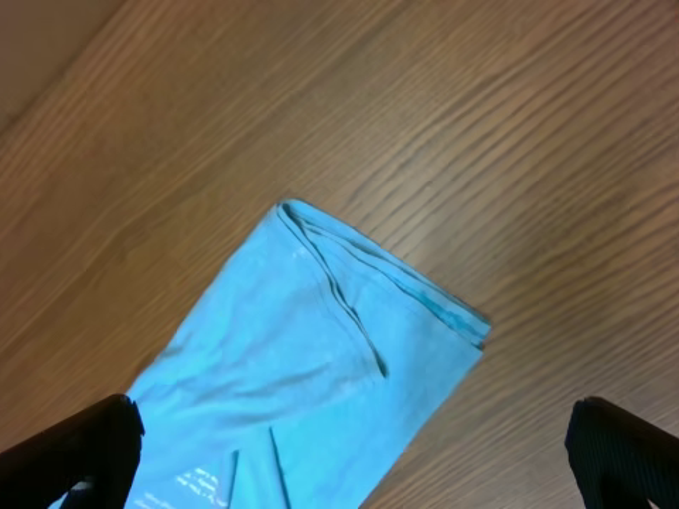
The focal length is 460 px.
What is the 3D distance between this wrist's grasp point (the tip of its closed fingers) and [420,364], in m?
0.250

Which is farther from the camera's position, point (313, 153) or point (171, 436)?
point (171, 436)

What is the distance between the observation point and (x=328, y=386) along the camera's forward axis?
0.356m

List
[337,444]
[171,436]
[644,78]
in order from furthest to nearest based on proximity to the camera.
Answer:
1. [171,436]
2. [337,444]
3. [644,78]

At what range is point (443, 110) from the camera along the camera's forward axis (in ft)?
1.073

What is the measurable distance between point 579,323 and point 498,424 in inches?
3.63

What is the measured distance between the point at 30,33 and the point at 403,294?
0.361 m

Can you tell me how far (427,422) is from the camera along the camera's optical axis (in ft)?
1.115

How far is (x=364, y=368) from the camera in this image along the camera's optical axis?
34.7 cm

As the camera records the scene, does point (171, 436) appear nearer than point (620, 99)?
No

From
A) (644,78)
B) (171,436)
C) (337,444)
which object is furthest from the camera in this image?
(171,436)

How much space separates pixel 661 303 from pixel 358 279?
20.6 cm

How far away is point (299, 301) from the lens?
0.363m

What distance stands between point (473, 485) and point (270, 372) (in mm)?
175

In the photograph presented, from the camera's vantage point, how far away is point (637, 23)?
0.953 ft

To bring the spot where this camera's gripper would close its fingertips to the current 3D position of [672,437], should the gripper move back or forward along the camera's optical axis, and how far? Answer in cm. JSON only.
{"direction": "back", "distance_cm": 2.4}

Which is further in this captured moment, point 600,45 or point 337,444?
point 337,444

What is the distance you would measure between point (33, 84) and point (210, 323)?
0.268 metres

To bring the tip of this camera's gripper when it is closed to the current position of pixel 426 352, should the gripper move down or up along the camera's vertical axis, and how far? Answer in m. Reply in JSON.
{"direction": "down", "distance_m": 0.037}

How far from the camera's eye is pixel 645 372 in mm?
298

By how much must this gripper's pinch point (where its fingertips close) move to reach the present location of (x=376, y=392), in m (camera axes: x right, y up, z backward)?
(0.026, -0.070, -0.252)

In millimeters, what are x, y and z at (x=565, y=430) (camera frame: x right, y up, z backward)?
(158, -123, -314)

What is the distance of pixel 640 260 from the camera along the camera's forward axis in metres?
0.296

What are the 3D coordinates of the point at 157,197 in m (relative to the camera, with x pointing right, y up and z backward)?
(-0.155, 0.049, -0.396)

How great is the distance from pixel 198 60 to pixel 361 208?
185 millimetres

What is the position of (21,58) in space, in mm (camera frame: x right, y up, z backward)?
(-263, 163, -385)

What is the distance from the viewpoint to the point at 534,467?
32.1cm
